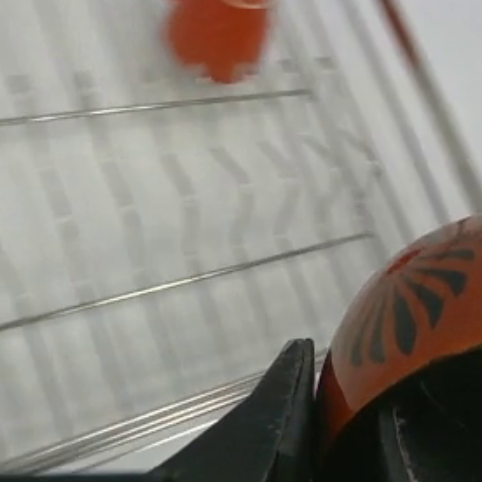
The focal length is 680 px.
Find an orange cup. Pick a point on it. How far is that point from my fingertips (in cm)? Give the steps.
Where the fingertips would meet: pixel (343, 359), depth ≈ 14.9 cm
Orange cup: pixel (215, 34), depth ≈ 39.8 cm
Forward = object depth − fingertip depth = 39.8 − 14.9 = 24.9 cm
Right of the fingertips ≈ -7.3 cm
Down from the fingertips ≈ -15.8 cm
Straight-line distance = √(forward² + right² + down²) = √(24.9² + (-7.3)² + (-15.8)²) = 30.4 cm
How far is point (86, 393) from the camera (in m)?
0.352
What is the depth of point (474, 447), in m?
0.088
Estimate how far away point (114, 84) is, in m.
0.422
